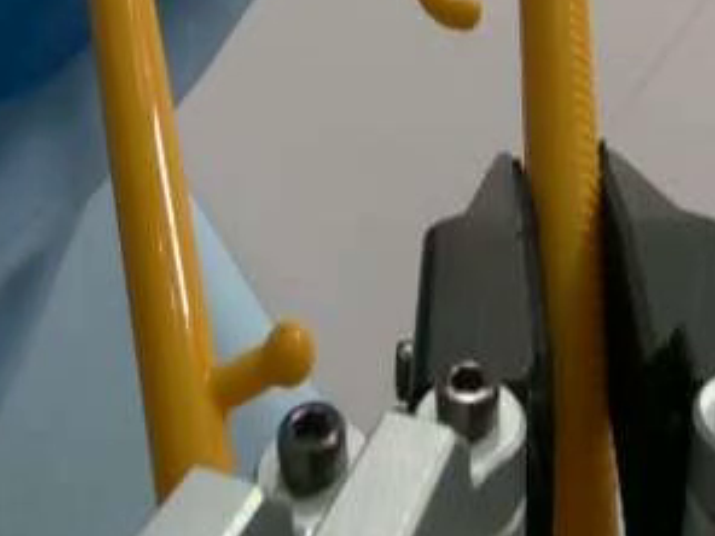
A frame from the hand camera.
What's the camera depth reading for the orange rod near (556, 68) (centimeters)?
The depth is 12.3 cm.
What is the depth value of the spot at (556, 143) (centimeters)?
It's about 12.1 cm away.
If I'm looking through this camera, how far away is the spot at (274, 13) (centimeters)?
88.3 cm.
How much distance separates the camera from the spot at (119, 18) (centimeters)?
That's 13.5 cm.
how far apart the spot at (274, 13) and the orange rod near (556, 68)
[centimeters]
It comes to 79.2 cm.
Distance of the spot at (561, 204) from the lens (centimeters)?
Roughly 11.8 cm.
